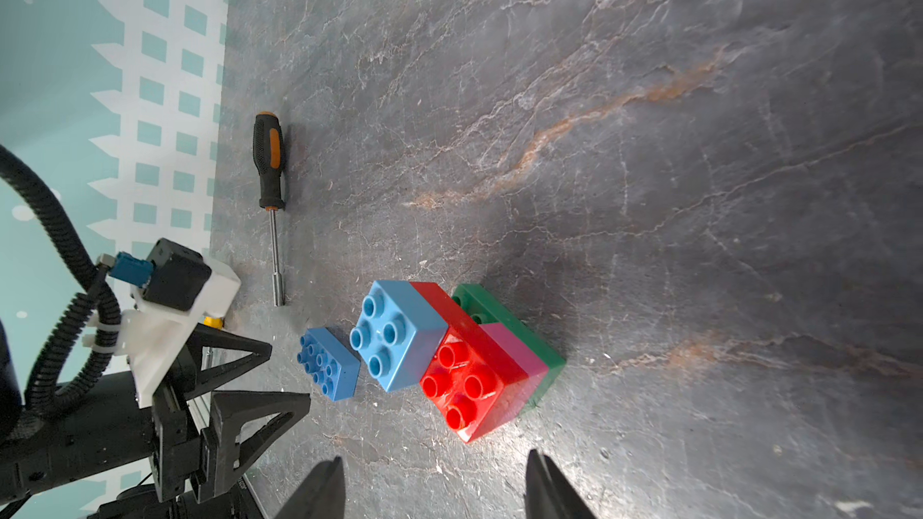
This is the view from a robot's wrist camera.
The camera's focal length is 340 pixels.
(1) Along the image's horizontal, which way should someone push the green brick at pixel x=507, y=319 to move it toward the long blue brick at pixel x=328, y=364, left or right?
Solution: Left.
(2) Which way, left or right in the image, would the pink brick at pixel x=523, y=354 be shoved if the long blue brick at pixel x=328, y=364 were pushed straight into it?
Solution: Right.
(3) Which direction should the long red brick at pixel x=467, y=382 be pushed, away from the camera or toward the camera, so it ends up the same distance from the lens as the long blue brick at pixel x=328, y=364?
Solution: Away from the camera.
